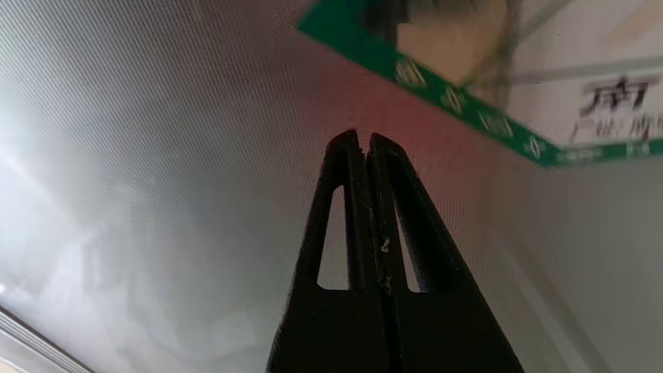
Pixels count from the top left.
Question: From where this photo was taken, how far away is the surface at (538, 320) in inches? Answer in JSON.
Answer: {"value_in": 15.4}

Question: Looking at this photo, is the surface at (563, 243) or the surface at (630, 327) farther from where the picture was taken? Answer in JSON.
Answer: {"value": "surface at (630, 327)"}

Question: hey which is further back, the surface at (615, 271) or the surface at (543, 352)
Answer in JSON.
Answer: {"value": "surface at (543, 352)"}

Question: does the surface at (586, 299) exceed 7.6 inches in distance from the camera
Answer in JSON.
Answer: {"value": true}

Question: distance from camera to the surface at (579, 320) in inches? Answer in JSON.
Answer: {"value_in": 15.1}

Question: Give the 3D distance separating the surface at (538, 320) and the surface at (543, 352). Measure in inches. Answer in JSON.
Answer: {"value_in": 2.2}

Question: How long would a straight line from the surface at (630, 327) to the surface at (563, 243) be in inches? Answer in JSON.
Answer: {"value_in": 4.8}

